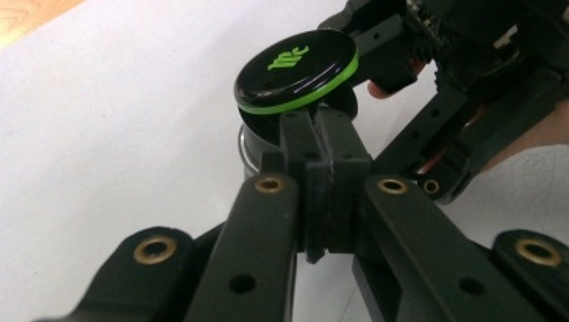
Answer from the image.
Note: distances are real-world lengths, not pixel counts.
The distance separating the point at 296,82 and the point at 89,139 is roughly 16.2 cm.
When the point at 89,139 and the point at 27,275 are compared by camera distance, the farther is the point at 89,139.
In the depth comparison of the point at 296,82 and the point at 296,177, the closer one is the point at 296,177.
